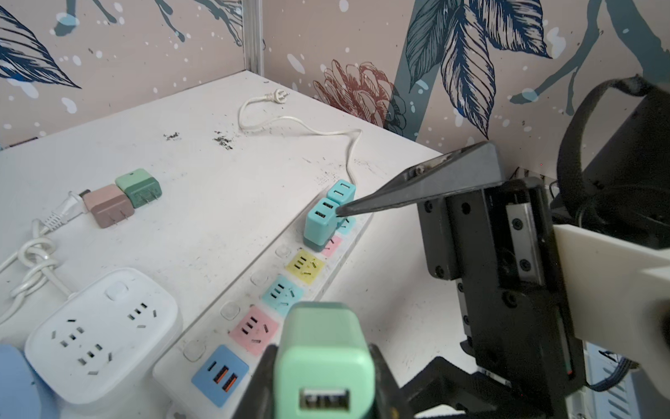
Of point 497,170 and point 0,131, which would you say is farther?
point 0,131

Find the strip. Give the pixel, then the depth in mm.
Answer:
(178, 380), 226 mm

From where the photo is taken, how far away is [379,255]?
38.8 centimetres

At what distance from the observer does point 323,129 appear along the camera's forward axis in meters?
0.601

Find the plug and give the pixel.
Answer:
[322,369]

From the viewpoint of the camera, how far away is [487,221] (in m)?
0.161

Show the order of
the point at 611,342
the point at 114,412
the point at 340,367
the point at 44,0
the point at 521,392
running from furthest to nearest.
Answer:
the point at 44,0, the point at 114,412, the point at 521,392, the point at 611,342, the point at 340,367

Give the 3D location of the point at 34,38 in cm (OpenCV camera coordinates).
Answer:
(-48.0, -25.5, 41.1)

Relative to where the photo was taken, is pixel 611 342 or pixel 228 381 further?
pixel 228 381

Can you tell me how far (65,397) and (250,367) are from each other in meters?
0.136

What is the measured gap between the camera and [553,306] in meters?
0.142

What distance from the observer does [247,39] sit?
75.6 centimetres

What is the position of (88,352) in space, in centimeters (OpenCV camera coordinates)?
(-20.6, 11.1, 22.7)

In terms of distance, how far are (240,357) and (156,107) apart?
536mm

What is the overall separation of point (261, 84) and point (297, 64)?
11.2 cm

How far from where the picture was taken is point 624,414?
0.297 m

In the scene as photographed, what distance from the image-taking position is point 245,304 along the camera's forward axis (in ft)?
0.912

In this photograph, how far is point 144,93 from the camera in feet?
1.931

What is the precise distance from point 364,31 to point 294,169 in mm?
346
